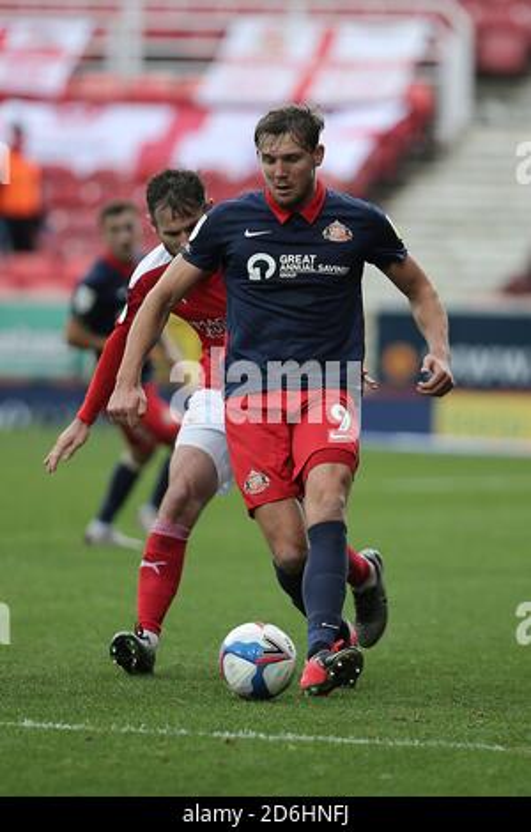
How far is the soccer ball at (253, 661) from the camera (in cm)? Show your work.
Edge pixels: (258, 622), (258, 700)
True span ≈ 29.7 cm
Span in the image = 700 - 622 = 78 px
Focal length ≈ 3980 px
Depth = focal length · true span / span in the image = 3980 · 29.7 / 78 = 1515.5 cm
